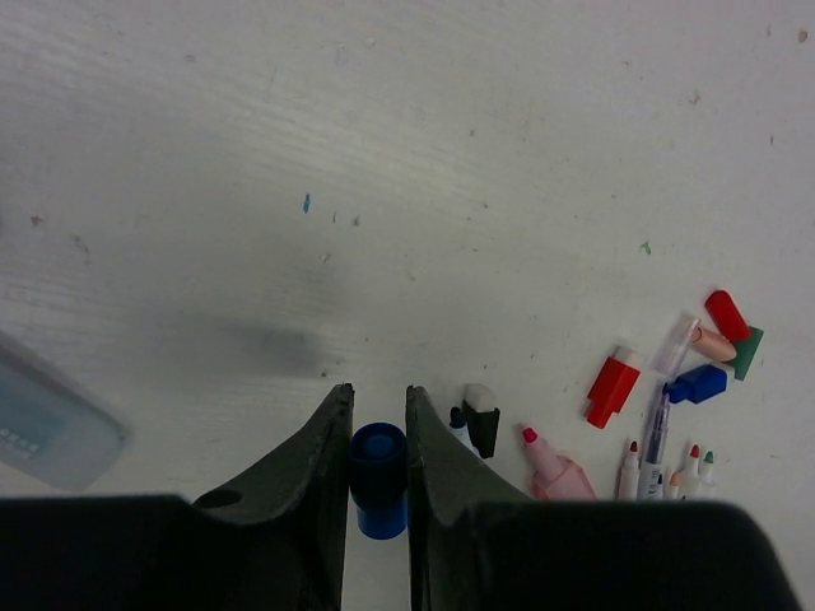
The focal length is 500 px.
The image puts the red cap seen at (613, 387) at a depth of 9 inches.
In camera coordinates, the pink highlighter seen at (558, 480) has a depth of 9 inches.
